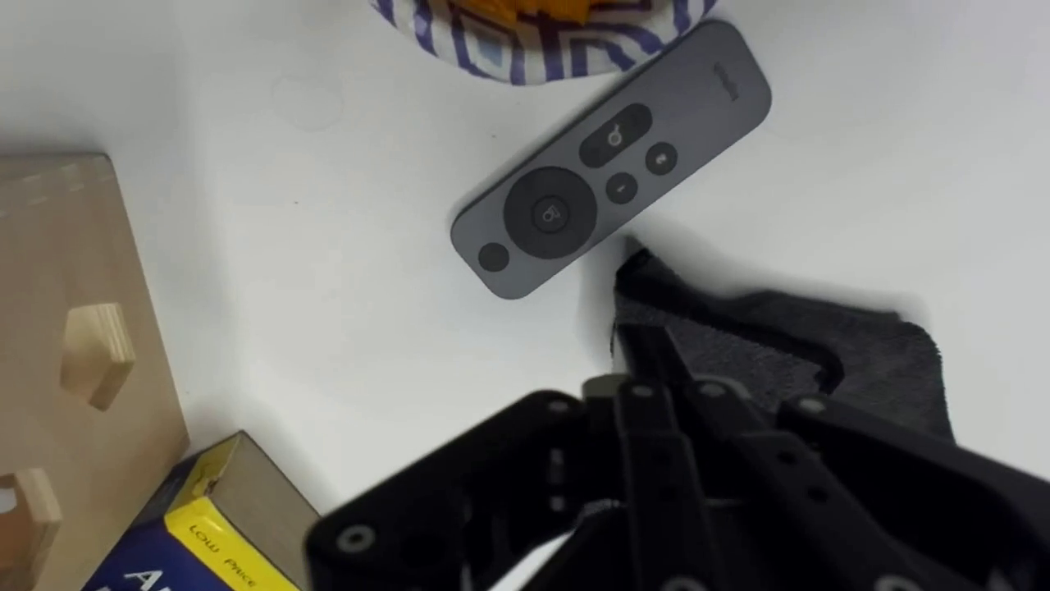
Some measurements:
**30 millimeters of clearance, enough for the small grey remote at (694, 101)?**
No

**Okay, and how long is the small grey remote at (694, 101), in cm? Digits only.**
14.1

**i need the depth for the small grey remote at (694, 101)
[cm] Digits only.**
24.1

